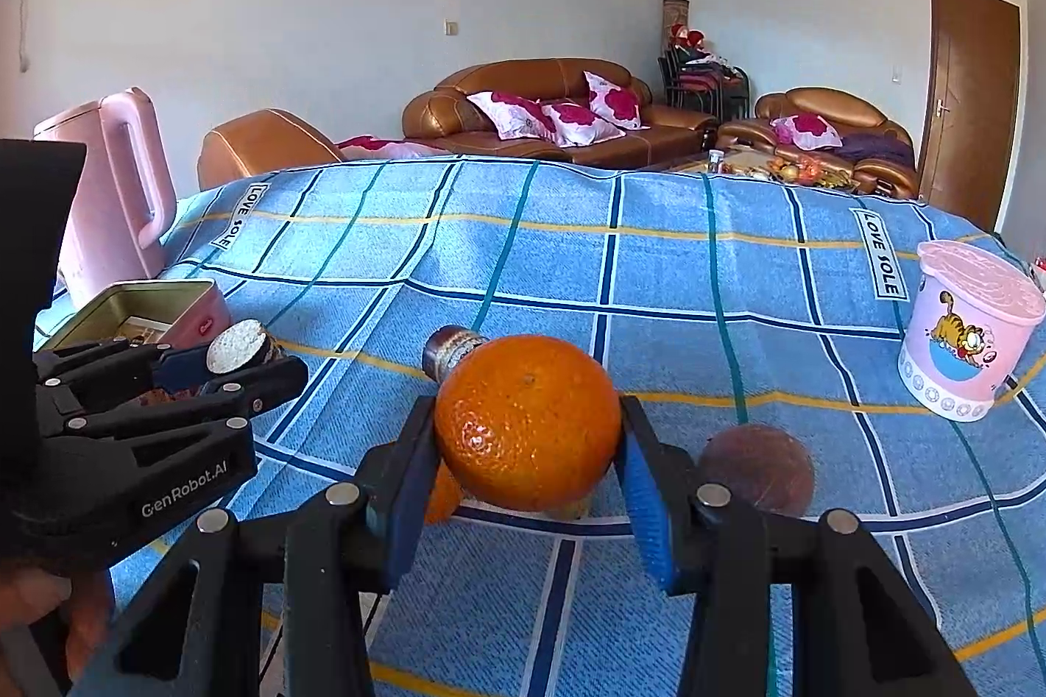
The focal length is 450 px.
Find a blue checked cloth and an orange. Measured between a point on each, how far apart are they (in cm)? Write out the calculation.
Blue checked cloth: pixel (724, 302), depth ≈ 28.7 cm
Orange: pixel (528, 415), depth ≈ 9.9 cm
Gap across the image ≈ 13.7 cm
Depth gap = 28.7 - 9.9 = 18.8 cm
Total distance = √(gap across the image² + depth gap²) = √(13.7² + 18.8²) = 23.3 cm
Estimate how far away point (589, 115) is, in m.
2.479
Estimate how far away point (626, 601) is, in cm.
12.9
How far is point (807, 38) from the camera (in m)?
2.849
